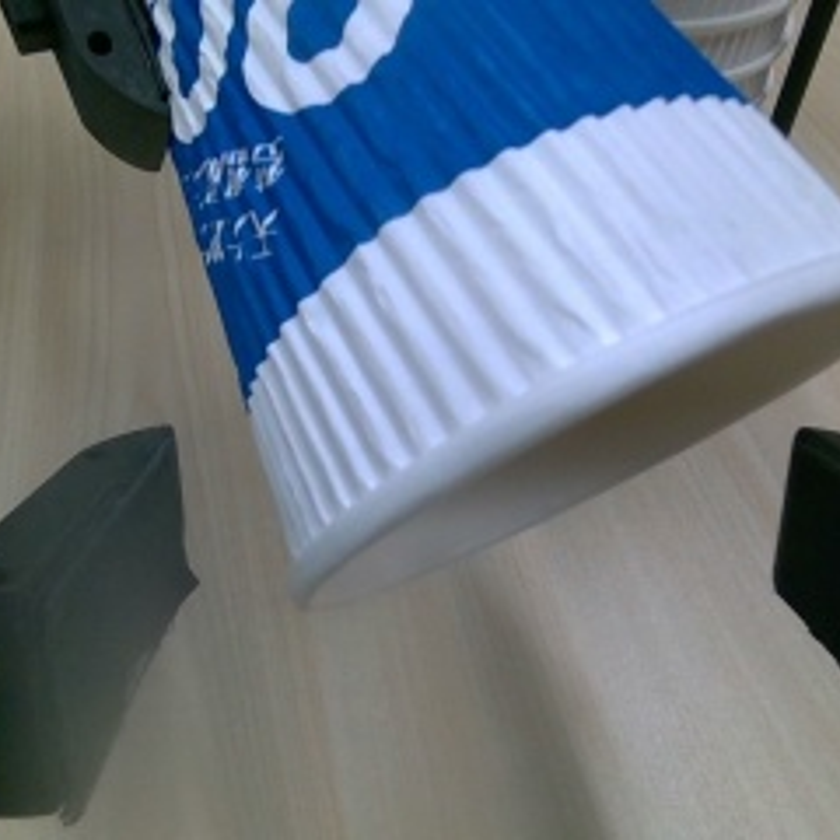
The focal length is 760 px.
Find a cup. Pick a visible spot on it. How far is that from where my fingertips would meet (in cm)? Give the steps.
Where the fingertips would meet: at (472, 463), depth ≈ 11.2 cm
Cup: at (540, 260), depth ≈ 5.8 cm
Forward = object depth − fingertip depth = 5.8 − 11.2 = -5.4 cm
Right of the fingertips ≈ 0.1 cm
Down from the fingertips ≈ -1.9 cm
Total distance = √(forward² + right² + down²) = √((-5.4)² + 0.1² + (-1.9)²) = 5.7 cm
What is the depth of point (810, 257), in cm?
6.1
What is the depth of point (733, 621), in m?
0.174
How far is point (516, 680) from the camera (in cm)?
17.0
